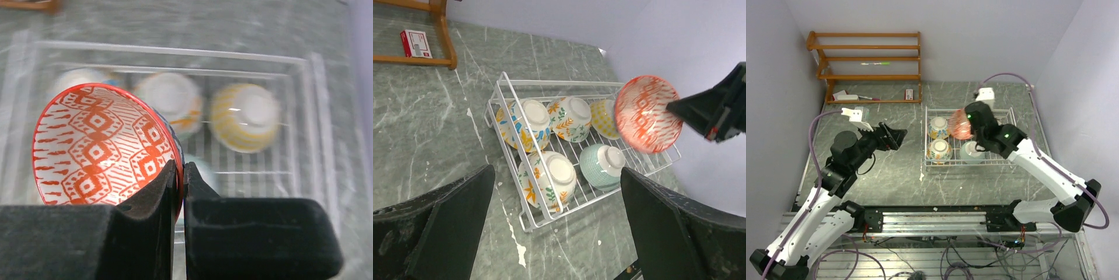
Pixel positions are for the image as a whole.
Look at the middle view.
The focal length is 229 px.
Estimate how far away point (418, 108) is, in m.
0.42
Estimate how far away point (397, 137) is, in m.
0.38
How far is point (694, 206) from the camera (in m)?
0.08
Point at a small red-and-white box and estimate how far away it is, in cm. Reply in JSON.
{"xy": [417, 42], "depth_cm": 46.1}
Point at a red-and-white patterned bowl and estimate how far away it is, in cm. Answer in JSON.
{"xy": [646, 114], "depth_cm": 34.9}
